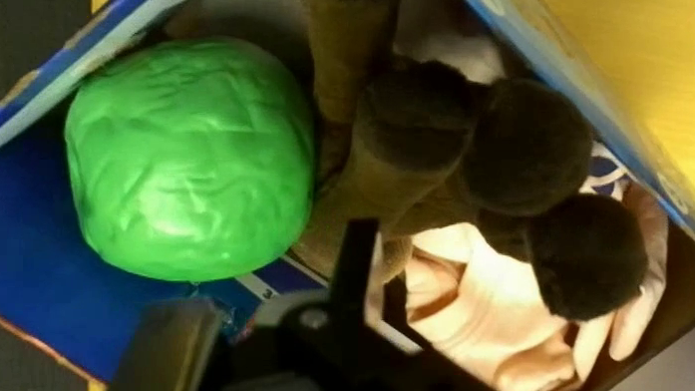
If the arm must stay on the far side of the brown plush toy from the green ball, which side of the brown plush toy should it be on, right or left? right
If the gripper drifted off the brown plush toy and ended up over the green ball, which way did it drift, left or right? left
